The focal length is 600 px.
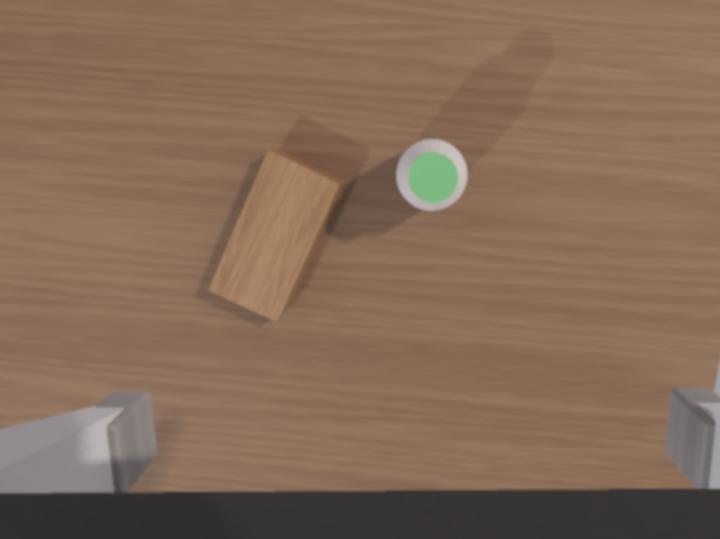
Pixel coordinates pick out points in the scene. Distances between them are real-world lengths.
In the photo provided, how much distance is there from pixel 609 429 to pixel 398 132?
29.8 cm

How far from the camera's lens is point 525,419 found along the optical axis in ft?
1.602

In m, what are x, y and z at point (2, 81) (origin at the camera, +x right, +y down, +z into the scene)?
(-0.266, -0.141, 0.471)

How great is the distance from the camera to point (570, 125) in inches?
17.26

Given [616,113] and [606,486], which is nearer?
[616,113]

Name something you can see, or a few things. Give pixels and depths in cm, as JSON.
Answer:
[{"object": "bottle", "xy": [431, 174], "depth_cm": 35.5}, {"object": "block", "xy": [275, 234], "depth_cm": 44.3}]

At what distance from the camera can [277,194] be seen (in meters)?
0.437

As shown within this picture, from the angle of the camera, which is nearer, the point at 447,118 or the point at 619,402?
the point at 447,118

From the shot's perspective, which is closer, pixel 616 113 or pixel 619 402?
pixel 616 113

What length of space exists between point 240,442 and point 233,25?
1.087 feet

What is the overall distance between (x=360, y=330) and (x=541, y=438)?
0.178 meters

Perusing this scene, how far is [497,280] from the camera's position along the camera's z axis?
46.7cm

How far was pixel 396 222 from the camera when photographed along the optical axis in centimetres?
46.5

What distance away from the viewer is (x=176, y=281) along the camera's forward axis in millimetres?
491

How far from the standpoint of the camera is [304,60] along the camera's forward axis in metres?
0.447

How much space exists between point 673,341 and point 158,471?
443 mm

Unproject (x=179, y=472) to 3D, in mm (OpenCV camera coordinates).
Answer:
(-153, 173, 525)

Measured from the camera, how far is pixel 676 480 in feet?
1.598
